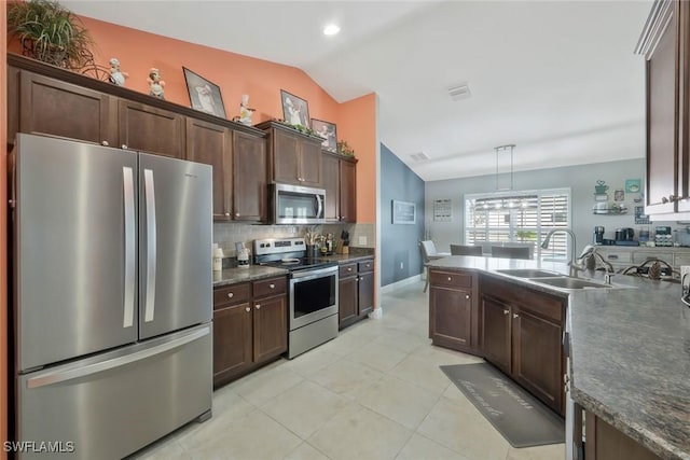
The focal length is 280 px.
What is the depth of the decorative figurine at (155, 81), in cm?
225.4
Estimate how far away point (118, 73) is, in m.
2.008
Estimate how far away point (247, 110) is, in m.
2.922
